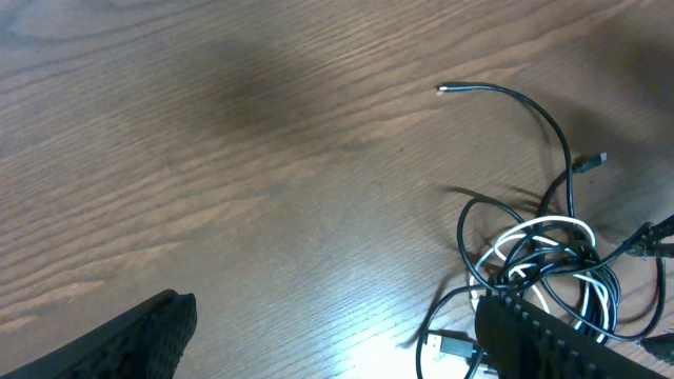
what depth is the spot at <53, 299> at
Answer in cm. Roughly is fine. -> It's roughly 29 cm from the lens.
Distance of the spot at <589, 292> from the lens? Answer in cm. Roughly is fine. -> 31 cm or so.
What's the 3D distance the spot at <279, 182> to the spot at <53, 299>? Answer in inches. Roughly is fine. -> Best guess: 9 in.
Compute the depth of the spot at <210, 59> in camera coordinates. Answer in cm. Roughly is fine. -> It's roughly 32 cm from the lens.
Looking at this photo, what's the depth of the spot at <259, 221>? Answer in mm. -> I'd say 309 mm.
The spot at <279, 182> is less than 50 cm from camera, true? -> yes
